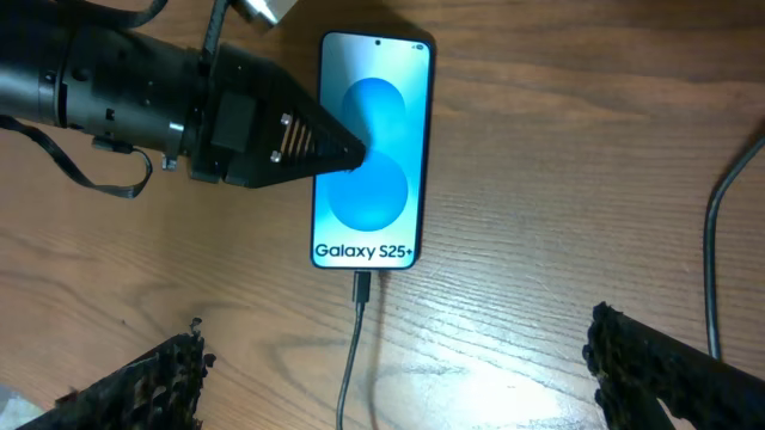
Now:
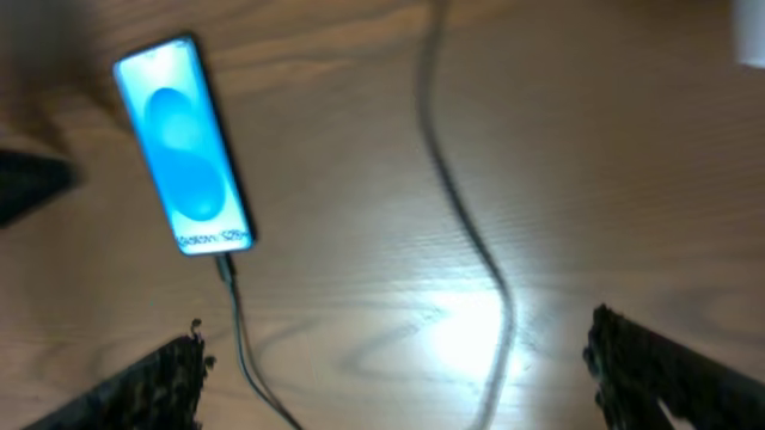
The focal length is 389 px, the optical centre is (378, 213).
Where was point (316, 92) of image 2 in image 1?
[550, 136]
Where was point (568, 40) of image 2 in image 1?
out of view
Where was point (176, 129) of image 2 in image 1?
[380, 125]
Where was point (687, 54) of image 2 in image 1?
out of view
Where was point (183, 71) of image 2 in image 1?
[409, 70]
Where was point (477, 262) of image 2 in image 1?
hidden
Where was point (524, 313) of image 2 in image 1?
out of view
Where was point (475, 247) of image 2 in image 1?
hidden
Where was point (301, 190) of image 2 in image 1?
[488, 228]
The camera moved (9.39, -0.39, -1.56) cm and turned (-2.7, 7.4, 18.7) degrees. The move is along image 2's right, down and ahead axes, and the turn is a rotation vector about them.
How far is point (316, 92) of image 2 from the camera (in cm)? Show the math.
In image 1: (550, 136)
Lens distortion: small
With the camera's turn undone = (550, 136) rotated by (2.7, -7.4, -18.7) degrees = (461, 79)
Parallax in x = 461 - 316 = 145 px
Pixels from centre = 461 - 378 = 83 px
Depth = (focal length × move right - pixels from centre × move ahead) / parallax = (389 × 9.39 - 83 × (-1.56)) / 145 = (3652.71 - (-129.48)) / 145 = 3782.19 / 145 = 26.1 cm
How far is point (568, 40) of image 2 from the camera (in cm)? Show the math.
In image 1: out of view, so can't triangulate
Depth by eye ≈ 21.1 cm
